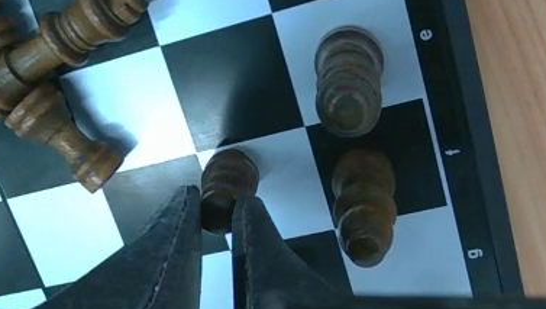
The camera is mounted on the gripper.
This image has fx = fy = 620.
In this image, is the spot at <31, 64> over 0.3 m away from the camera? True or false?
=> False.
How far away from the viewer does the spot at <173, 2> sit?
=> Around 0.161 m.
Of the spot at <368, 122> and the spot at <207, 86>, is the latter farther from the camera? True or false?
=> True.
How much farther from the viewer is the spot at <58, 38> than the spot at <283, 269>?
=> Around 0.058 m.
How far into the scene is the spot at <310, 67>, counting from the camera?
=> Around 0.163 m.
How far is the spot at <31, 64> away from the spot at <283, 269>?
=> Around 0.098 m.
